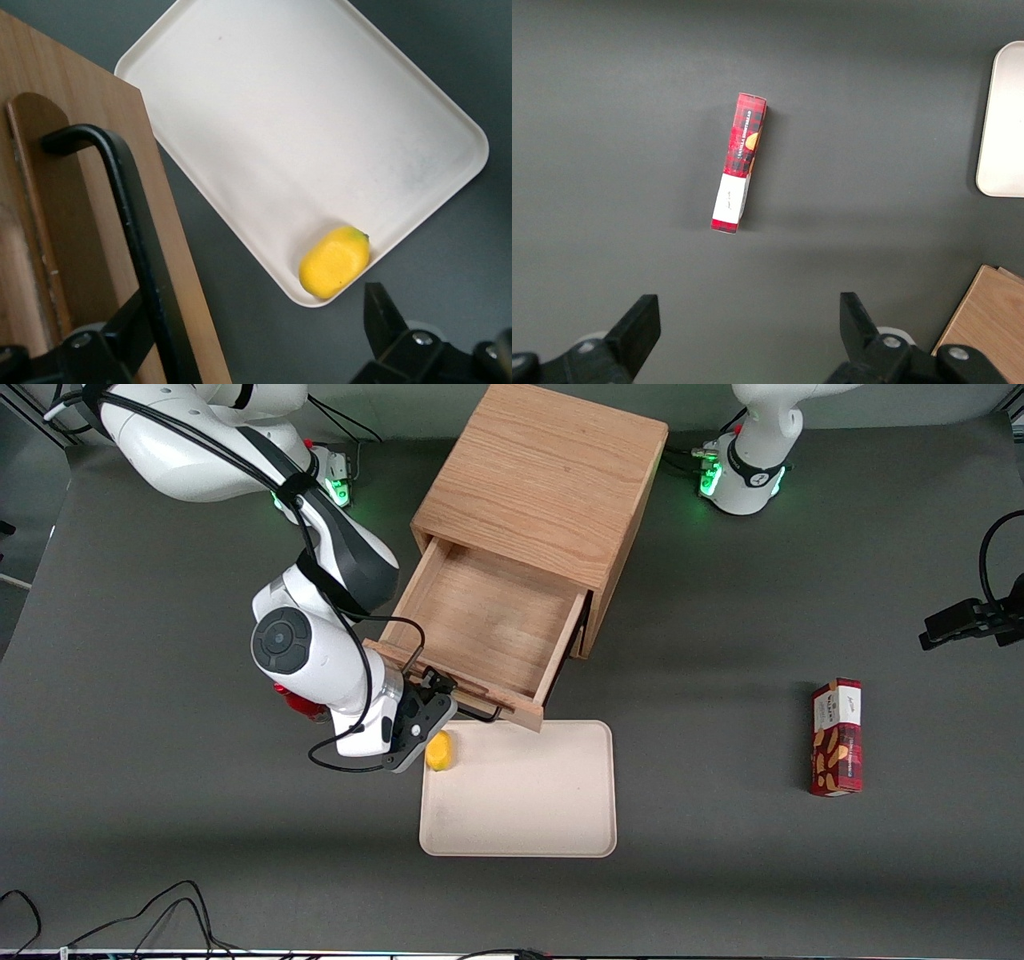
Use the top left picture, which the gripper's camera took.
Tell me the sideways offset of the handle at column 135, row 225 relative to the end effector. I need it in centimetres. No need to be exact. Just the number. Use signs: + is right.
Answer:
-4
